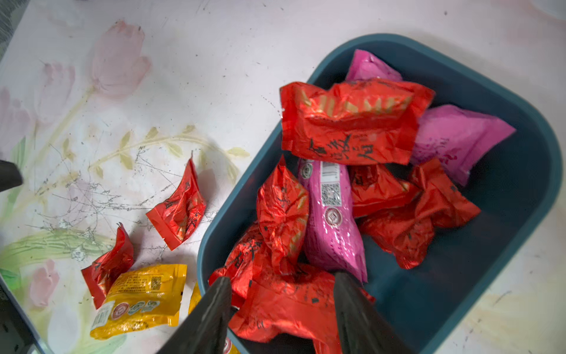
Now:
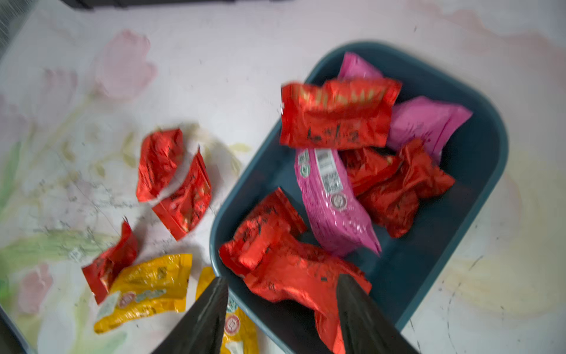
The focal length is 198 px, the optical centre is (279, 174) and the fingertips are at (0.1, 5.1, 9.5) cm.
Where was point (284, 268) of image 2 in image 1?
[271, 300]
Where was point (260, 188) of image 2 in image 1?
[257, 200]
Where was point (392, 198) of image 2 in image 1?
[402, 228]
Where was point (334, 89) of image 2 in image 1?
[342, 95]
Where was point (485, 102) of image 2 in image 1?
[534, 115]
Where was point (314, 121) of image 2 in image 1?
[318, 130]
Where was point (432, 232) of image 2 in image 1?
[450, 266]
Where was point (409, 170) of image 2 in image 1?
[423, 196]
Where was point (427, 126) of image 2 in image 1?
[453, 142]
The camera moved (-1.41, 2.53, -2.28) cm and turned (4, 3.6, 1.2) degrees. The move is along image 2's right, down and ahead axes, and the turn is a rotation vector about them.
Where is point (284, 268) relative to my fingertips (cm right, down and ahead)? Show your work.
Match in image 1: (271, 300)
Lens distortion: small
Without the rotation = (271, 300) rotated by (-4, -3.6, -1.2) degrees = (261, 321)
Shift in y = 321 - 268 = 53 px
Pixels from centre = 321 - 174 = 147 px
Depth = (focal length * move down - pixels from centre * move ahead) / shift = (198 * 2.53 - 147 * (-2.28)) / 53 = (500.94 - (-335.16)) / 53 = 836.1 / 53 = 15.8 cm
Right of the camera ~ 0.4 cm
Down from the camera ~ 7.0 cm
Offset = (right, down, depth) - fingertips = (0.4, 7.0, 15.8) - (0.1, 5.1, 9.5) = (0.3, 1.9, 6.3) cm
Between the fingers? no
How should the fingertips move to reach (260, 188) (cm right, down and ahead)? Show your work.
Match in image 1: (257, 200)
Lens distortion: small
Without the rotation = (257, 200) rotated by (-4, -3.6, -1.2) degrees = (245, 215)
Shift in y = 215 - 188 = 27 px
Pixels from centre = 215 - 174 = 41 px
Depth = (focal length * move down - pixels from centre * move ahead) / shift = (198 * 2.53 - 41 * (-2.28)) / 27 = (500.94 - (-93.48)) / 27 = 594.42 / 27 = 22.0 cm
Right of the camera = (x - centre x) * depth / focal length = (260 - 279) * 22.0 / 198 = -2.1 cm
Down from the camera = (y - centre y) * depth / focal length = (188 - 174) * 22.0 / 198 = 1.6 cm
Offset = (right, down, depth) - fingertips = (-2.1, 1.6, 22.0) - (0.1, 5.1, 9.5) = (-2.2, -3.5, 12.5) cm
Between the fingers? no
